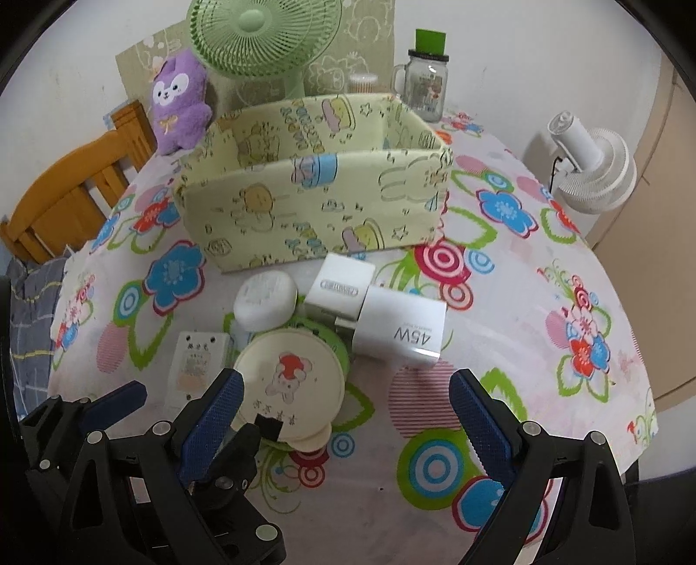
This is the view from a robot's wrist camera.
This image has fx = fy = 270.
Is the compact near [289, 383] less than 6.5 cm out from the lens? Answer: no
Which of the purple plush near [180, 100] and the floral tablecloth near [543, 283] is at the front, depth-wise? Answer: The nearer one is the floral tablecloth.
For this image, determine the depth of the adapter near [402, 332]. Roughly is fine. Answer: It's 17 cm away.
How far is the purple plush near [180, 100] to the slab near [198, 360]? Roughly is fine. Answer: About 48 cm, straight-line.
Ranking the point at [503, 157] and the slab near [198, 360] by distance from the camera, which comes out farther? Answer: The farther one is the point at [503, 157].
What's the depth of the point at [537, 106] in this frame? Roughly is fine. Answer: I'd estimate 46 cm.
